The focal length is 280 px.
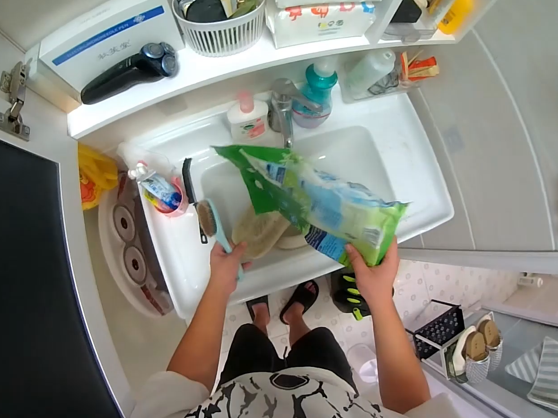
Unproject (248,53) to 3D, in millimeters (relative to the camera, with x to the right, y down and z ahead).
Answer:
(-41, -226, 356)

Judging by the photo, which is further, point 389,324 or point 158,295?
point 158,295

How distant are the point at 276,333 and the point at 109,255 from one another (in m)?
1.074

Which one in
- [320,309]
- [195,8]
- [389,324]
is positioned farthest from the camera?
[320,309]

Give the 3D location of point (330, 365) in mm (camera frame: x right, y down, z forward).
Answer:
(141, 409, 637)

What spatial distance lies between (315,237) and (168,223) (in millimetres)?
365

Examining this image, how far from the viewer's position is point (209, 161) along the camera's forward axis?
71.5 cm

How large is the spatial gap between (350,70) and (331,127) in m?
0.197

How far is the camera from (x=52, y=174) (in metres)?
0.285

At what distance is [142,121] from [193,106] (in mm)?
134

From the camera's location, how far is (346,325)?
145.5 centimetres

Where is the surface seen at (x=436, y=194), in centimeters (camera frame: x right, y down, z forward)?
(45.3, -3.9, 70.7)

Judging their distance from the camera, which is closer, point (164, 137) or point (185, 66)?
point (185, 66)

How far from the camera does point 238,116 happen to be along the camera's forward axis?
0.600 metres

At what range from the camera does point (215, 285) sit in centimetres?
56.0

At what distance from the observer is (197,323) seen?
1.590 ft

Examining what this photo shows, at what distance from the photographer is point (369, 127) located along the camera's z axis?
751 mm

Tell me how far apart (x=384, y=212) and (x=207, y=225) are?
40.7cm

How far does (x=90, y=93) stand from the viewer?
313mm

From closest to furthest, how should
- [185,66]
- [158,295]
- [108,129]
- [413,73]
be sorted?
[185,66]
[108,129]
[413,73]
[158,295]

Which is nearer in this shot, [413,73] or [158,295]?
[413,73]

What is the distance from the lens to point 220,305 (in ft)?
1.775

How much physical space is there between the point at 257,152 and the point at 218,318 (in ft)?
1.100
